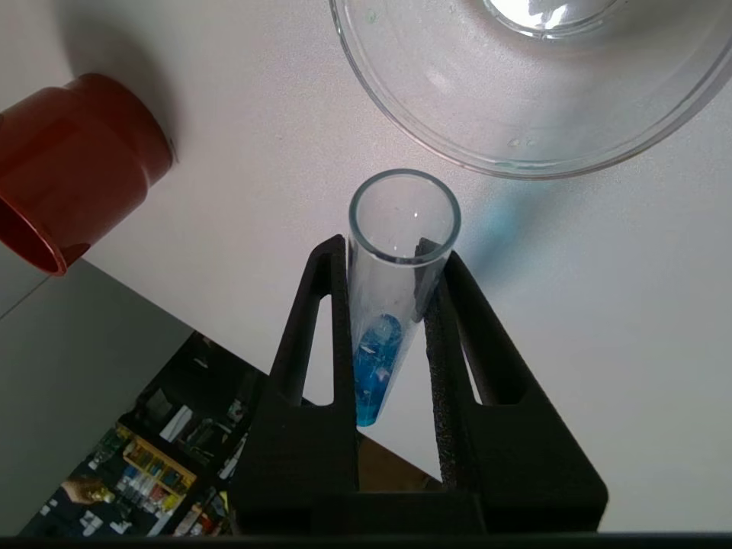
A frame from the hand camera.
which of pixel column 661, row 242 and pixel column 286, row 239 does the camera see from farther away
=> Pixel column 286, row 239
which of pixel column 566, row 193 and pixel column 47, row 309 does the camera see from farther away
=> Pixel column 47, row 309
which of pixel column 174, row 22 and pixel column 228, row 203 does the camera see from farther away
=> Pixel column 228, row 203
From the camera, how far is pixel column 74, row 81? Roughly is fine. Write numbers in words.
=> Twenty-six centimetres
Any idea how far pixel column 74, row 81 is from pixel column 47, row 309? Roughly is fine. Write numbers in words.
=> Forty centimetres
